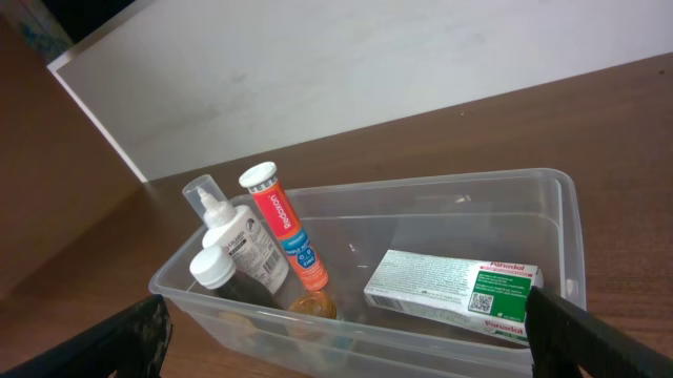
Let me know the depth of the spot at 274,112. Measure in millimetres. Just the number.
731

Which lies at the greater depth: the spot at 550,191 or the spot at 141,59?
spot at 141,59

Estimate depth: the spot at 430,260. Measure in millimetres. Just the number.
278

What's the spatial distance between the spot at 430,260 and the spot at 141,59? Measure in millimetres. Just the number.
805

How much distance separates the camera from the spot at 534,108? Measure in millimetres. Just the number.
477

